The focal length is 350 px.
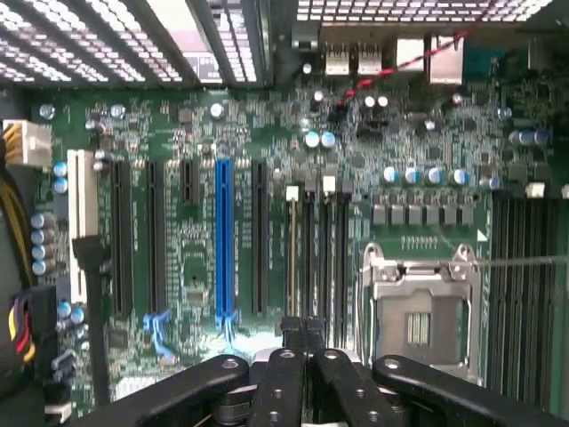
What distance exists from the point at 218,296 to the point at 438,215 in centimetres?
13.9

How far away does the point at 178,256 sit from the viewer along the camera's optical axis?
21.0cm

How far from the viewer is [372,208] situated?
0.679 ft

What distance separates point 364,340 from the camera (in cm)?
21.2

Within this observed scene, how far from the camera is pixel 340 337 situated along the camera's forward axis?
0.693 ft

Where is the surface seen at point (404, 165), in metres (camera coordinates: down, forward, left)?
(-0.032, 0.209, -0.072)

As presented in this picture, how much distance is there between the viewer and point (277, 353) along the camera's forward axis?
10.9 cm

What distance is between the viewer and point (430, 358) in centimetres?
21.1

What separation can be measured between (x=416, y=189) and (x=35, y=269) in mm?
229

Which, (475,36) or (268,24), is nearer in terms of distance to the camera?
(268,24)

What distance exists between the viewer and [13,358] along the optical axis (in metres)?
0.16

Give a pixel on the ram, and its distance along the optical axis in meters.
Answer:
(292,258), 0.210 meters

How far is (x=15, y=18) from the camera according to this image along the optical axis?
0.13 metres

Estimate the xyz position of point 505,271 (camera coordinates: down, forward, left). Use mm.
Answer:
(33, 211, -135)

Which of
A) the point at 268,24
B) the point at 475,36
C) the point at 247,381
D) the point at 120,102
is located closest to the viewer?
the point at 247,381

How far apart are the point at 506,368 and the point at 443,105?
165 millimetres

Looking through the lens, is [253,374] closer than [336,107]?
Yes

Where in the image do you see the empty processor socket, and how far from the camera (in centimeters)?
(419,307), 21.0 centimeters

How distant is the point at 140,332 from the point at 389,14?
0.22 metres
